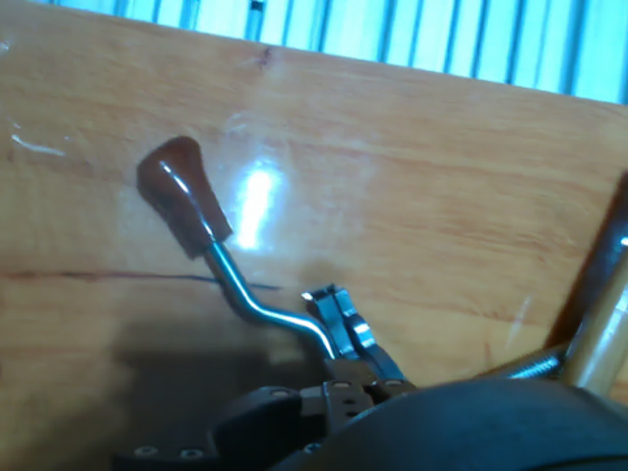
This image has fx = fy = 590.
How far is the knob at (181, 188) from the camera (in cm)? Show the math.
Real size ~ 6.6 cm
Edge pixels: (157, 149), (214, 241)
Size in pixels = sqrt((214 - 157)**2 + (241 - 149)**2) = 108 px
Distance from the camera = focal length * real size / size in pixels = 590 * 6.6 / 108 = 36.1 cm
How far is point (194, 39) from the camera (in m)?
0.406
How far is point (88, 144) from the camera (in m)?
0.399
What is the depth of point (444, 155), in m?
0.415
